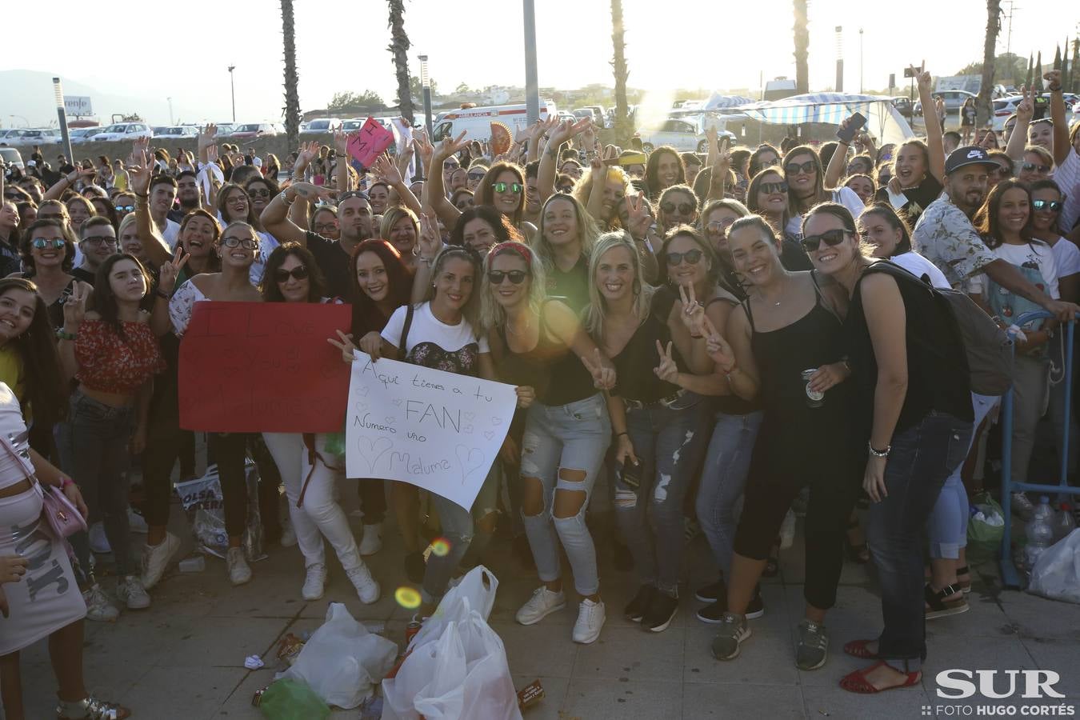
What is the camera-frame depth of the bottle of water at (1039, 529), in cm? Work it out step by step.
Edges: (1044, 496), (1027, 571)
True size across the line of sight ≈ 40.4 cm
Size in pixels = √((1044 - 1027)² + (571 - 496)²) = 77 px
Focal length ≈ 840 px
Depth = focal length × true size / size in pixels = 840 × 40.4 / 77 = 440.7 cm
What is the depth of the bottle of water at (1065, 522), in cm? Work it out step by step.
Edges: (1060, 503), (1060, 539)
True size across the line of sight ≈ 19.7 cm
Size in pixels = 539 - 503 = 36 px
Depth = focal length × true size / size in pixels = 840 × 19.7 / 36 = 459.7 cm
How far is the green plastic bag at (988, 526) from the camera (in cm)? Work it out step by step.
Edges: (985, 494), (985, 559)
True size across the line of sight ≈ 34.6 cm
Size in pixels = 559 - 494 = 65 px
Depth = focal length × true size / size in pixels = 840 × 34.6 / 65 = 447.1 cm
